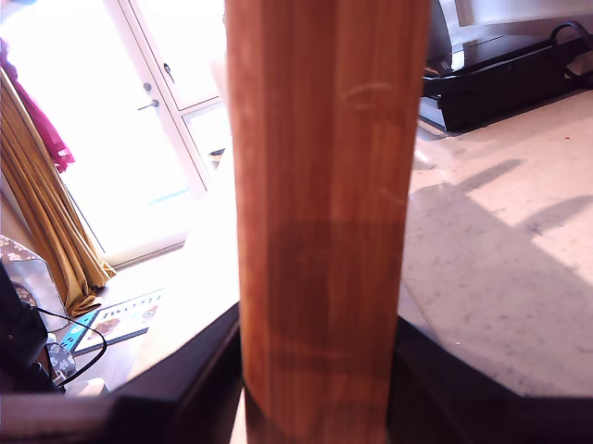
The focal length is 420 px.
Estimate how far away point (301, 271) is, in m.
0.093
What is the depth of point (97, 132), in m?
2.624
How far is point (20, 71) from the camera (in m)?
2.412
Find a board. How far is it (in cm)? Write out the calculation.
Location: (320, 231)
Edge pixels: (237, 222), (405, 222)
Size in the image = 405 − 237 = 168 px
Real size ≈ 3.6 cm
Distance = focal length × real size ÷ size in the image = 420 × 3.6 ÷ 168 = 9.0 cm
